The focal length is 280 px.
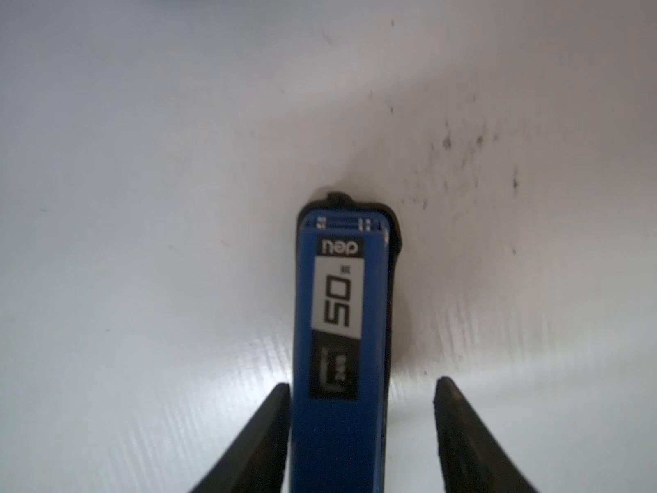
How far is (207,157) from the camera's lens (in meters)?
0.11

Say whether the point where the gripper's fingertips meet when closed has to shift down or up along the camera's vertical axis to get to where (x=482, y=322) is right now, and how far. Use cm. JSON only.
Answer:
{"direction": "up", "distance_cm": 1.8}

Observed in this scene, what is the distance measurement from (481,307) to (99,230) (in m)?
0.16

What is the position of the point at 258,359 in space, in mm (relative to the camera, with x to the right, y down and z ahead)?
(-29, 46, 125)

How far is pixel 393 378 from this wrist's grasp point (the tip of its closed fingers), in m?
0.03

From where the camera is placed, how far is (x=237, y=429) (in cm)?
13.0

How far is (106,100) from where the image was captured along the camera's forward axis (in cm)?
11.4

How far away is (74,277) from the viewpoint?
0.411 ft

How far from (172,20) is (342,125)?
72 millimetres

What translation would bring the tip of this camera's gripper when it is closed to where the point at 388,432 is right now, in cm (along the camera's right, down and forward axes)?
(1.6, 3.0, 2.9)

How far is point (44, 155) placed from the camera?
0.393ft

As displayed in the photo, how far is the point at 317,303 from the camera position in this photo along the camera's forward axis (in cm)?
7.7

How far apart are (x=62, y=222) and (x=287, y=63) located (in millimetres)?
107

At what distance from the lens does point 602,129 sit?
0.318 ft

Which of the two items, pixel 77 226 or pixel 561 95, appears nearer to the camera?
pixel 561 95

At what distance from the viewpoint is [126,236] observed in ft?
0.40

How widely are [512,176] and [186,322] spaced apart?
0.482 feet

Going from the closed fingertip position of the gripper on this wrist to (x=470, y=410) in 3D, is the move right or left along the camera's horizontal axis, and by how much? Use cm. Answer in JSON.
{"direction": "right", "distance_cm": 2.9}

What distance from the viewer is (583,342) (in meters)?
0.11

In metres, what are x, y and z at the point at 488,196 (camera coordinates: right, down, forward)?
(0.066, -0.019, 0.106)

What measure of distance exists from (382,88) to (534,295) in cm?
10.1

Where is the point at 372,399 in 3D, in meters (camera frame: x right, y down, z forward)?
(0.013, 0.040, 0.077)

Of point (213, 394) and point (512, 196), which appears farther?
point (213, 394)

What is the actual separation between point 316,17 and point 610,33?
11.3cm
